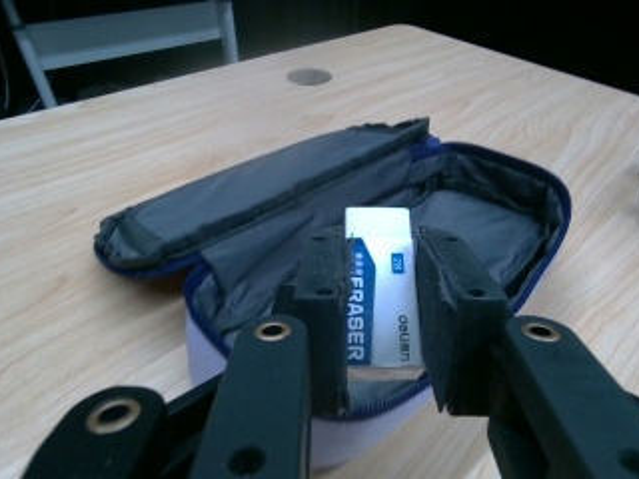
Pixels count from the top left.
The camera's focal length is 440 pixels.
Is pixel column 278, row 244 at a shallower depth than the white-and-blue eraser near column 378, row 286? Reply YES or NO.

NO.

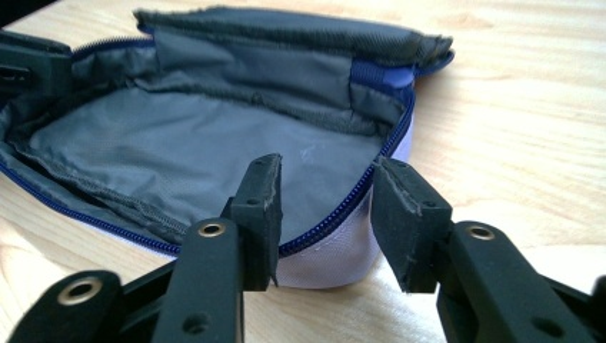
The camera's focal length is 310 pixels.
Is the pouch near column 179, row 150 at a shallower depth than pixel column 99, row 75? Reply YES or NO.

YES.

